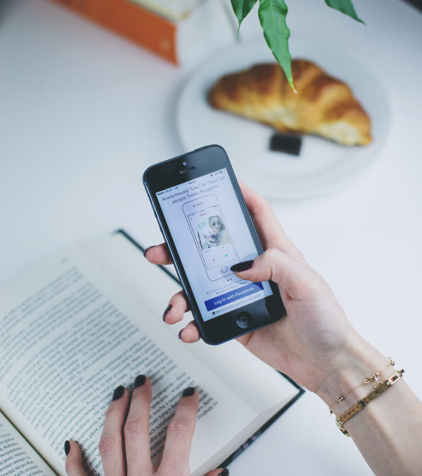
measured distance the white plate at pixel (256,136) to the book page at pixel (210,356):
7.9 inches.
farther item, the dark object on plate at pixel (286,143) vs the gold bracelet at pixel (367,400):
The dark object on plate.
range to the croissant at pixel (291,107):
22.6 inches.
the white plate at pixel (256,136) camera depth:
23.1 inches.
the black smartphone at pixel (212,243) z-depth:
18.3 inches.
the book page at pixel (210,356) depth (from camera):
19.3 inches.
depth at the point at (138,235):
21.8 inches.
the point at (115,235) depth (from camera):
21.7 inches.
